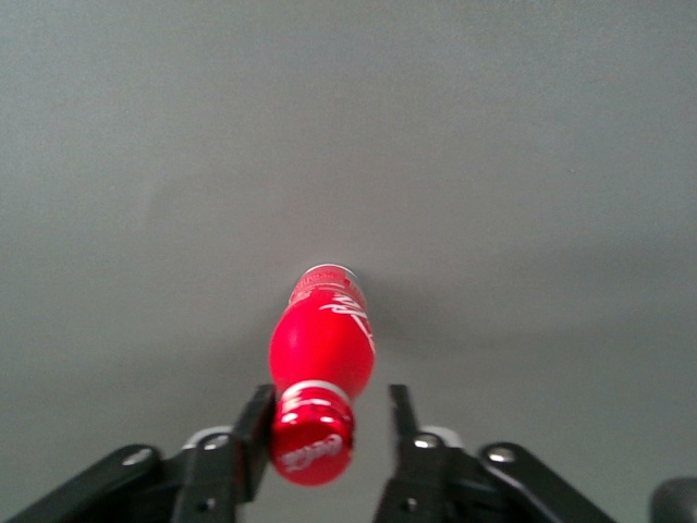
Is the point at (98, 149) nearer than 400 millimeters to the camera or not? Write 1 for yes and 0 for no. 1
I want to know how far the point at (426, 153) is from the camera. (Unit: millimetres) Around 299 millimeters.
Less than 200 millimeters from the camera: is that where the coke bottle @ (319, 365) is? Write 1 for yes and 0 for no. 1
